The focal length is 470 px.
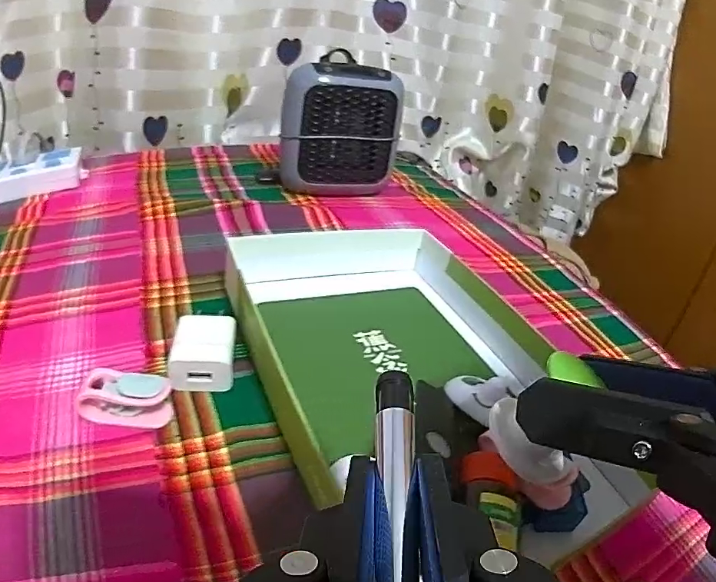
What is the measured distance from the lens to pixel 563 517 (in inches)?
6.91

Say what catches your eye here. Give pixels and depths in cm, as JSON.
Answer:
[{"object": "white charger cube", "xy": [200, 353], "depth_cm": 22.4}, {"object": "white box", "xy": [329, 263], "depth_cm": 32.4}, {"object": "pink clip-like gadget", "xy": [124, 398], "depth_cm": 19.2}, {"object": "grey heater-like appliance", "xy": [340, 128], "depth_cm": 43.1}]

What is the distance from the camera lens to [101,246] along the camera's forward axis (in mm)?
335

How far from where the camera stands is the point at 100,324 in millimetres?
258

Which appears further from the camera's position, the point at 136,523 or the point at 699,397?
the point at 136,523

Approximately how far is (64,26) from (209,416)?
676mm

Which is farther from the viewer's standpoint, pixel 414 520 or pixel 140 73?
pixel 140 73

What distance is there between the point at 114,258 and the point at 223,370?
163mm

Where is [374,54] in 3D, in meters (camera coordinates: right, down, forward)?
(0.022, -0.403, 0.736)

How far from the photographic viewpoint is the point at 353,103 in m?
0.422

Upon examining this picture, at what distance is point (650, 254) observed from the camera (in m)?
0.919

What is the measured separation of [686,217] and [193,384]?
1.005 metres

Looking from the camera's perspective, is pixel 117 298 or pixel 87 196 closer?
pixel 117 298

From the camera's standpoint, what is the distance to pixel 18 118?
54.7cm

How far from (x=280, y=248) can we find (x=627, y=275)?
37.55 inches

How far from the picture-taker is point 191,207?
15.95 inches

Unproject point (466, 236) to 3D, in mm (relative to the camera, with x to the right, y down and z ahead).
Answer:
(103, -53, 443)

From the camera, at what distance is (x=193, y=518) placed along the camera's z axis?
16.7 centimetres
